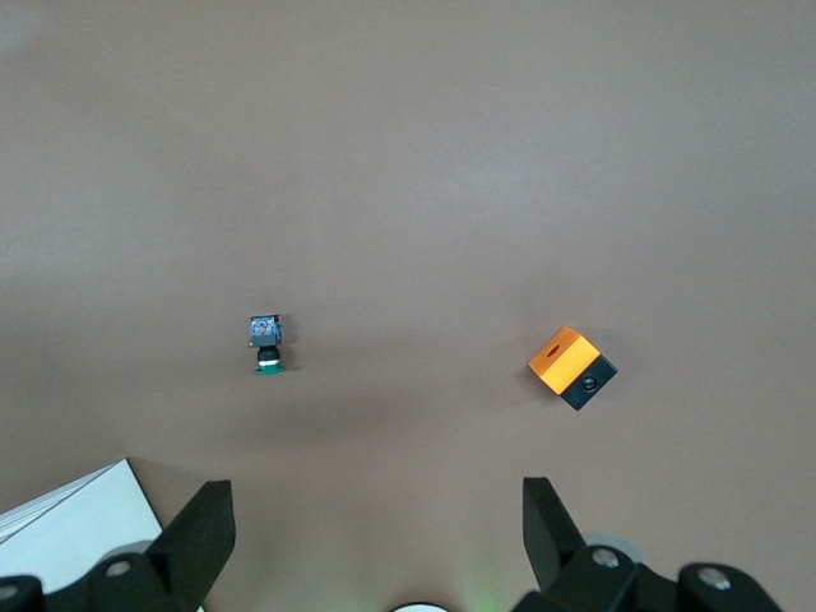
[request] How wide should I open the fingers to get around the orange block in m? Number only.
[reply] 0.071
